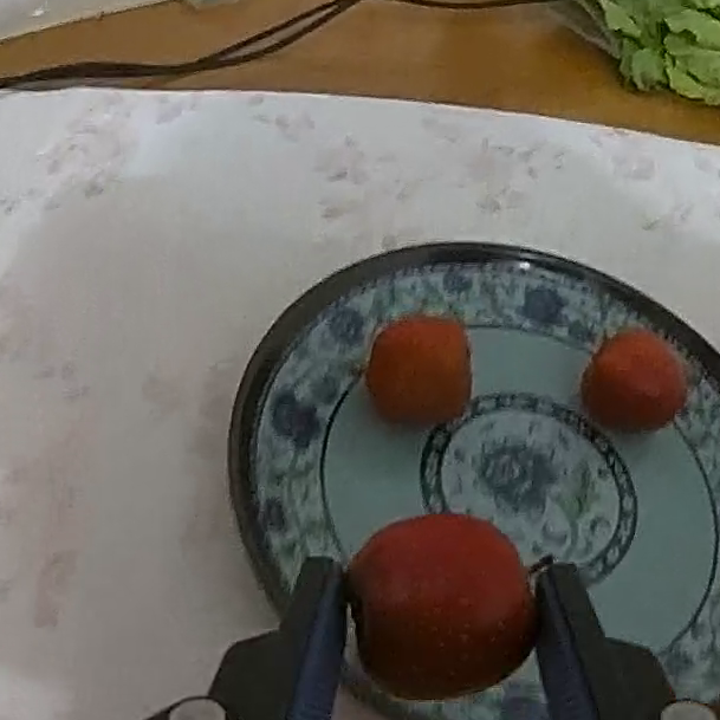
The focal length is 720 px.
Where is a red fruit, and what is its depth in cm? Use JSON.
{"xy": [440, 588], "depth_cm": 10.7}
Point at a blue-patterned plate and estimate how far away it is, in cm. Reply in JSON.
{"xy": [683, 524], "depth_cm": 21.5}
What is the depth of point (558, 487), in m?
0.21
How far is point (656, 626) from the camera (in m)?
0.19
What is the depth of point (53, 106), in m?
0.29
